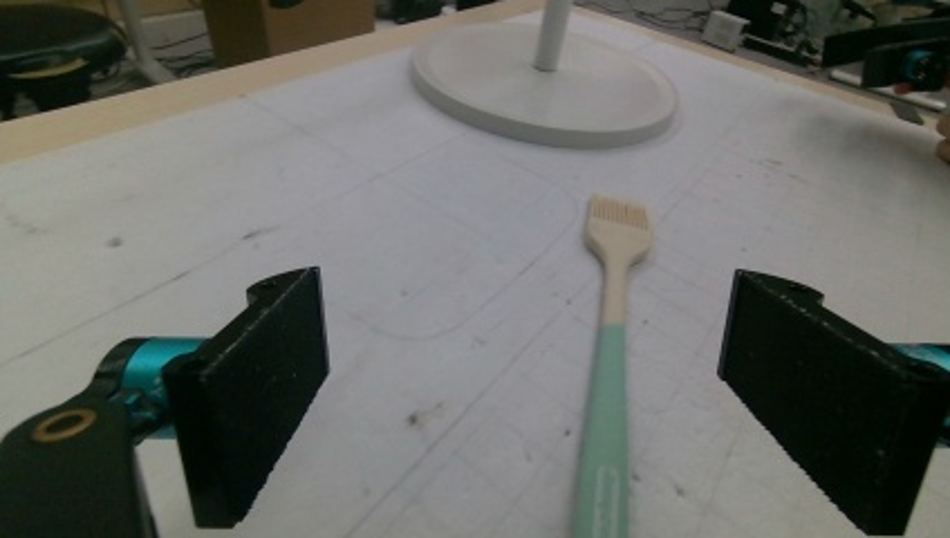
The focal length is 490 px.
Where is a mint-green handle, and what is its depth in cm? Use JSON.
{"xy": [599, 496], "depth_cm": 15.0}
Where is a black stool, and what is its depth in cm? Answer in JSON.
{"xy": [61, 41], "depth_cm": 82.2}
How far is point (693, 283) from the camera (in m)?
0.234
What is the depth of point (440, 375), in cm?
17.7
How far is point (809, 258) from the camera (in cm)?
26.1
